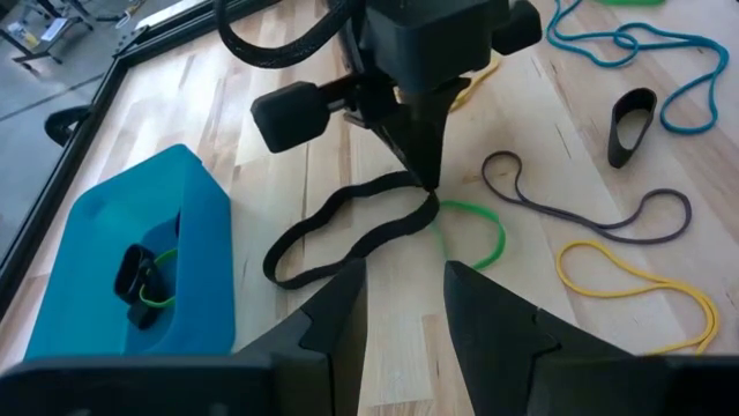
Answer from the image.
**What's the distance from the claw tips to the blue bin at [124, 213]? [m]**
Roughly 0.358m.

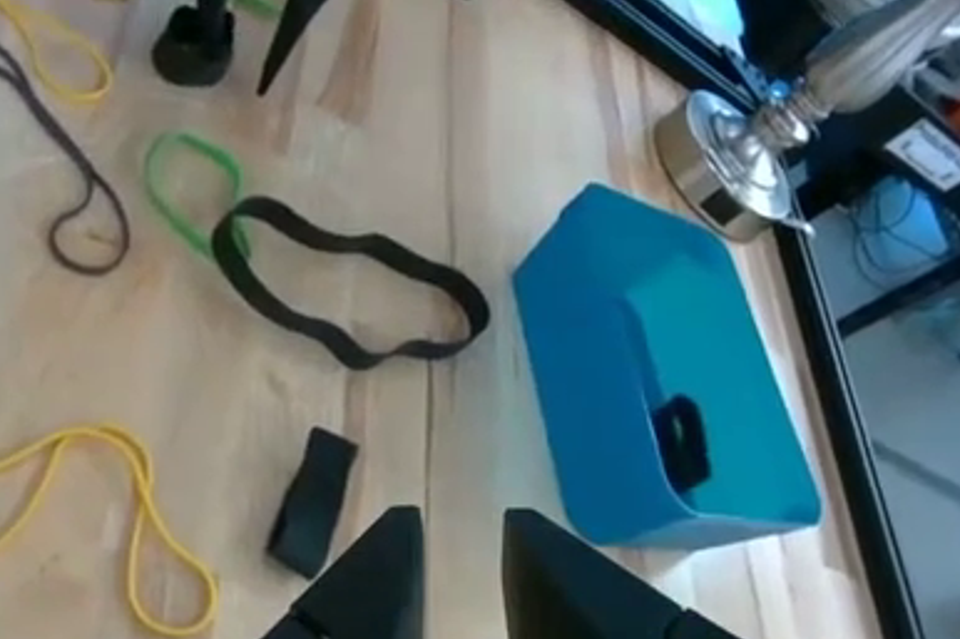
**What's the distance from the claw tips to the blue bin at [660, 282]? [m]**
Roughly 0.434m.

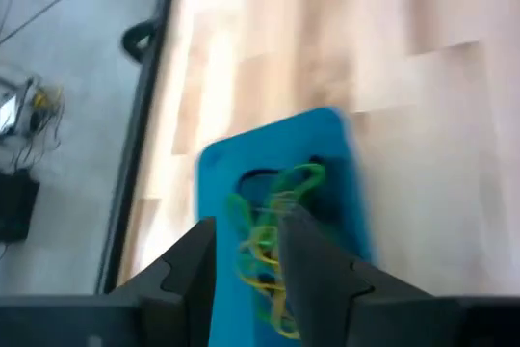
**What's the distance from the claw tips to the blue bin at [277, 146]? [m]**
Roughly 0.153m.

